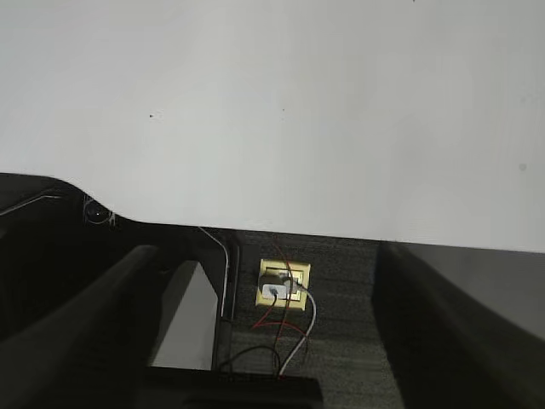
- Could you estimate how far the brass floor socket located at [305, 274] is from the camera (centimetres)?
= 129.5
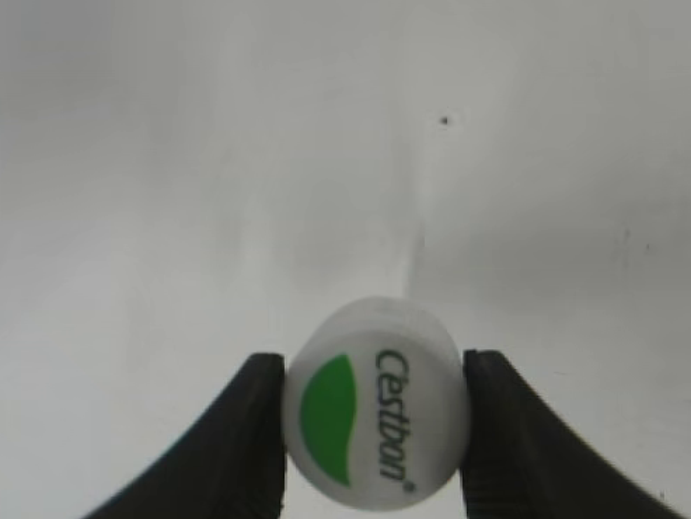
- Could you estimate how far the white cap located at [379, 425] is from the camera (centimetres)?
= 10.0
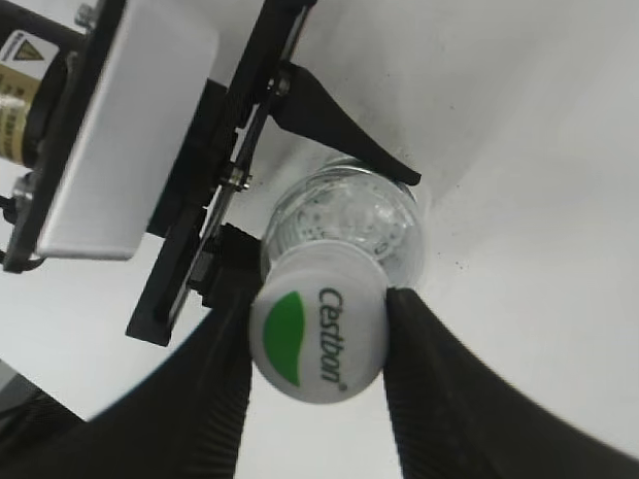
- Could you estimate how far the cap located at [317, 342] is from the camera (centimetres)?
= 9.9
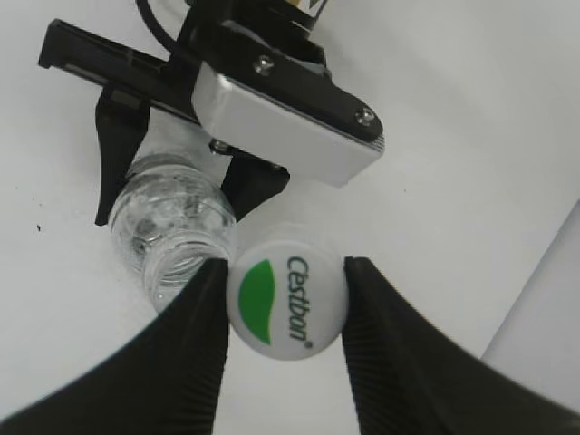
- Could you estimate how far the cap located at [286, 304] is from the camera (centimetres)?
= 9.8
